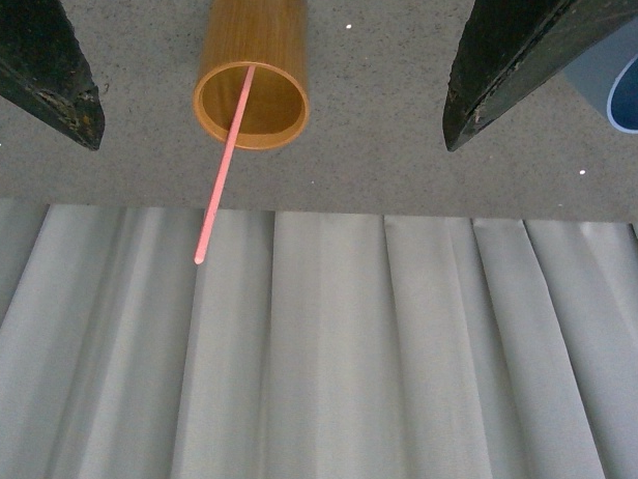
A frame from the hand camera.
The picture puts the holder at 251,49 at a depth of 26.9 cm.
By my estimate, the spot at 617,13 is 6.0 cm from the camera.
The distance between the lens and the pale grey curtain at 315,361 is 51.4 cm.
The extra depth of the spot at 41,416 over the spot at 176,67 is 10.9 cm.
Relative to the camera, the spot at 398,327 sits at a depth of 56.4 cm.
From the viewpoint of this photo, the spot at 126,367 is 53.3 cm away.
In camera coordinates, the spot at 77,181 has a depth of 56.6 cm.
